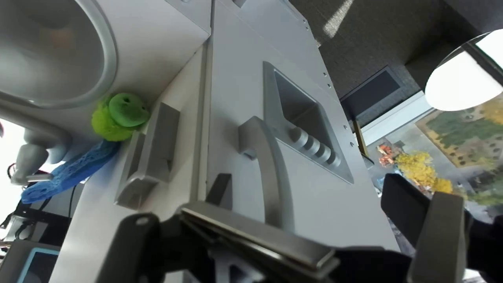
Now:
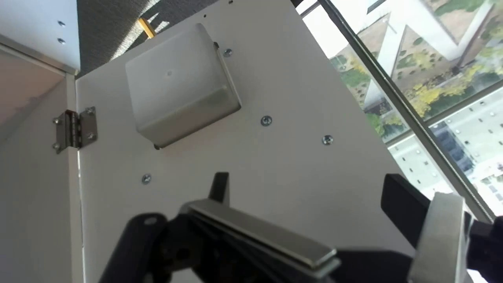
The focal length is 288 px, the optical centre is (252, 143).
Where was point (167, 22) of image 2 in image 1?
hidden
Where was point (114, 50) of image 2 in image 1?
hidden
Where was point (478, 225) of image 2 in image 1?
on the gripper
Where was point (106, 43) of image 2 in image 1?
hidden
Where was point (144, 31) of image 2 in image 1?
hidden
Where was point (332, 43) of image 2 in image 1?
[483, 89]
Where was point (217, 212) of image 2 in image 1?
on the gripper
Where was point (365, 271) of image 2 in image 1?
on the gripper
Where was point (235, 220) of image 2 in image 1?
on the gripper
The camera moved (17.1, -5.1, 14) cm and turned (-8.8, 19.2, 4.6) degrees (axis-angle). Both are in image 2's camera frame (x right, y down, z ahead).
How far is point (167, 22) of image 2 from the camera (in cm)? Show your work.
In image 1: hidden, so can't triangulate
Depth by eye ≈ 148.3 cm
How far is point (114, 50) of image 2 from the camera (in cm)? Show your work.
In image 1: hidden, so can't triangulate
Depth by eye ≈ 152.1 cm
